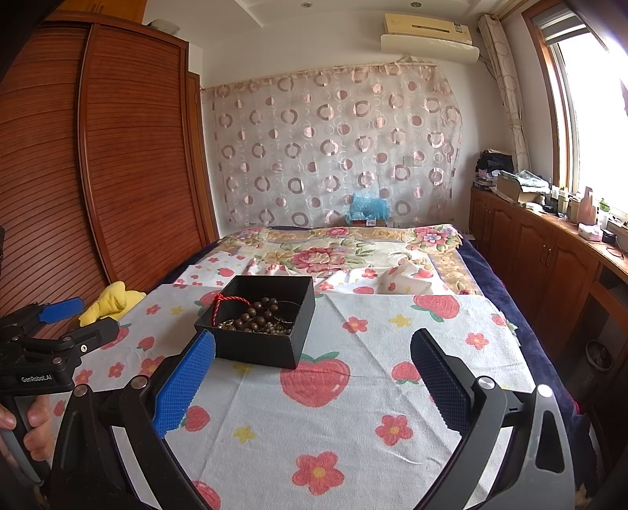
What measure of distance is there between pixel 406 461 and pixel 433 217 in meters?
2.156

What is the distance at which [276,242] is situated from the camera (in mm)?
1425

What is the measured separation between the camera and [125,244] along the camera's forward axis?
2.642ft

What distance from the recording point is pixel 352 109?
1724 mm

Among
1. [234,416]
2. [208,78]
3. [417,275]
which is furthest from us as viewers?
[208,78]

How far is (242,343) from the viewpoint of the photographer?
10.26 inches

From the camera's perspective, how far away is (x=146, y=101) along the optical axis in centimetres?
75.8

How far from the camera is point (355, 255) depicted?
1191 millimetres

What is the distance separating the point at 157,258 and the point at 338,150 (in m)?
1.635

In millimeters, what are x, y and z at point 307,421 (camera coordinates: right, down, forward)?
(-5, 155, 203)

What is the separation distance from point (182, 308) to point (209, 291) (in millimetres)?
69

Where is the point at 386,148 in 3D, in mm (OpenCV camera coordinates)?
(629, -985, 1829)

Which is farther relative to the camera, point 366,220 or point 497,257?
point 366,220

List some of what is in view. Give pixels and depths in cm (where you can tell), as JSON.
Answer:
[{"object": "beads", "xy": [255, 312], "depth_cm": 32.6}, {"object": "wooden cabinet", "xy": [549, 259]}, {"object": "red cord", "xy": [218, 299]}]

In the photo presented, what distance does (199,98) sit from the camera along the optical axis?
5.803 ft

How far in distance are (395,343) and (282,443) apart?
184mm

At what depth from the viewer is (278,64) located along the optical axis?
5.369ft

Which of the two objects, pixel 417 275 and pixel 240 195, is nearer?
pixel 417 275
